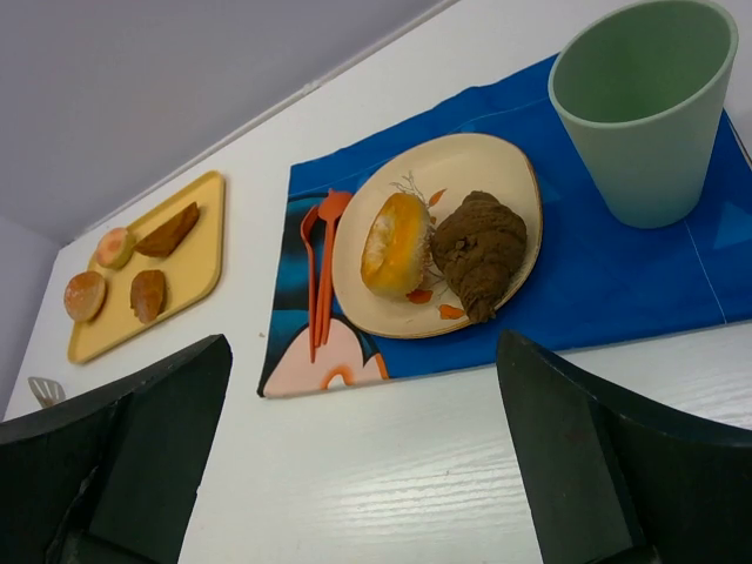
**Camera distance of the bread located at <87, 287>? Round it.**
68 cm

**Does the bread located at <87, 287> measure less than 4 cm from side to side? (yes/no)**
no

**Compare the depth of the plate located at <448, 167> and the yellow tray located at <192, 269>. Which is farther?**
the yellow tray

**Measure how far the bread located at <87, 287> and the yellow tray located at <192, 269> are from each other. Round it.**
20 cm

